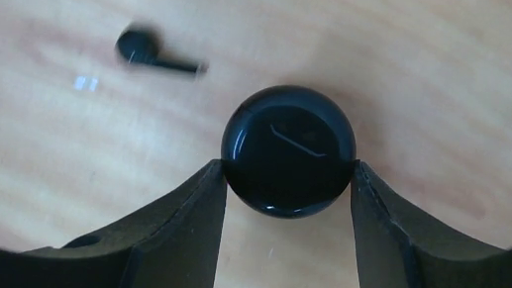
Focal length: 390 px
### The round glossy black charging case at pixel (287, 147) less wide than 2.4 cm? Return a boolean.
false

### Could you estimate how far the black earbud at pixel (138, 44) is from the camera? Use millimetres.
150 mm

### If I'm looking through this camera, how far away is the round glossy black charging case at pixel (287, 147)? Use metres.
0.133 m

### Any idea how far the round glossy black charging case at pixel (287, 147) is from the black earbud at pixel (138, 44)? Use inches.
2.9 in

